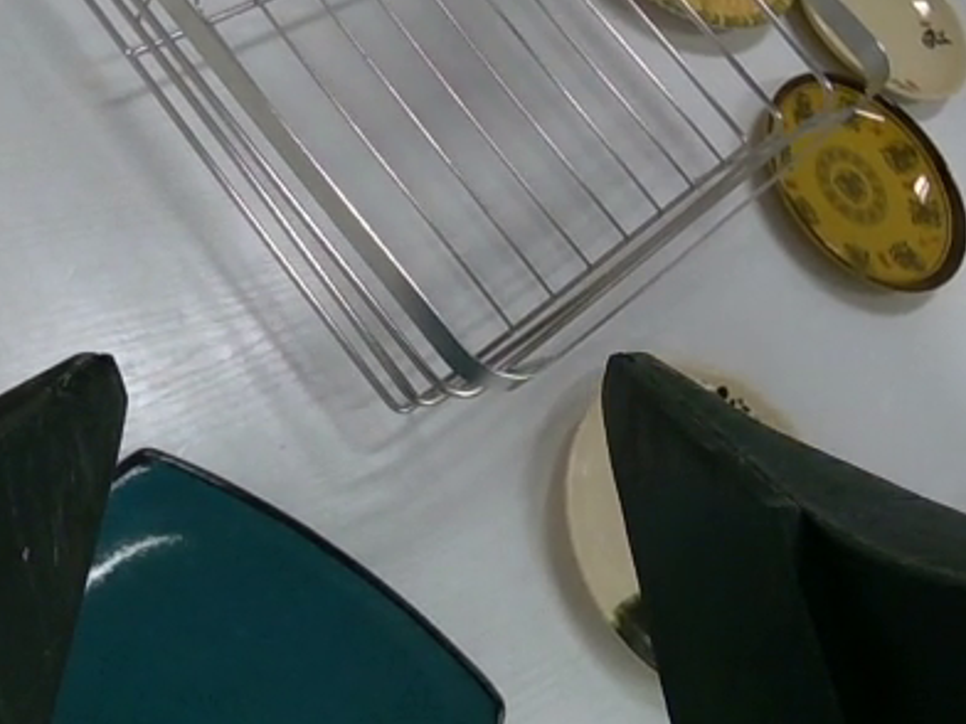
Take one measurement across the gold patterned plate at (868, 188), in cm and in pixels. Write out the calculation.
True size: about 15.1 cm
Edges: (776, 95), (954, 273)
Size in the image = sqrt((954 - 776)^2 + (273 - 95)^2) = 252 px
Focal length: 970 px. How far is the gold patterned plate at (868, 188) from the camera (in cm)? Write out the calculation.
Distance = focal length * true size / size in the image = 970 * 15.1 / 252 = 58.1 cm
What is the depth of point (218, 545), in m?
0.350
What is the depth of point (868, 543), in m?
0.074
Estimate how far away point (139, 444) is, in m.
0.369
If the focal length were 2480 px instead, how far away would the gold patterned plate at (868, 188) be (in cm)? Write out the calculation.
Distance = focal length * true size / size in the image = 2480 * 15.1 / 252 = 148.6 cm
